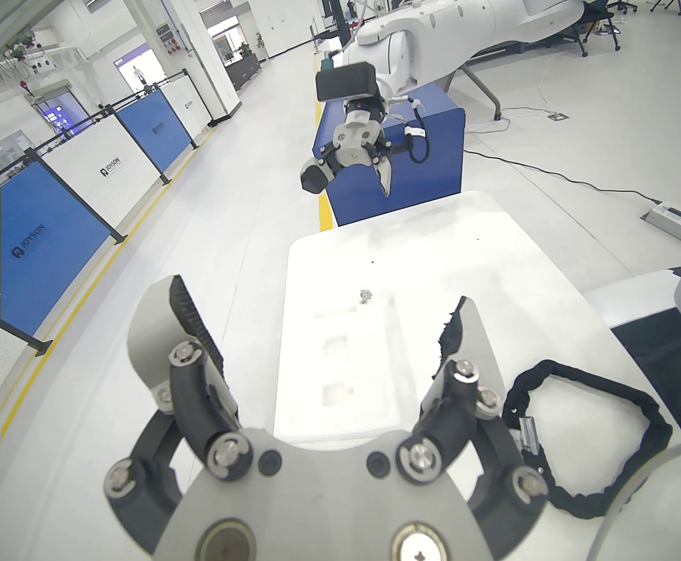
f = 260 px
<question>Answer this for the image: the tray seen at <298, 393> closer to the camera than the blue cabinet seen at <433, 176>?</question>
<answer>Yes.</answer>
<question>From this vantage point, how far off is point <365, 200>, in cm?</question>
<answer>About 81.3 centimetres.</answer>
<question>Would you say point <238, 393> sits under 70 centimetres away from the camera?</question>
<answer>No.</answer>
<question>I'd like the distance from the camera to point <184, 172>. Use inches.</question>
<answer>About 154.6 inches.</answer>
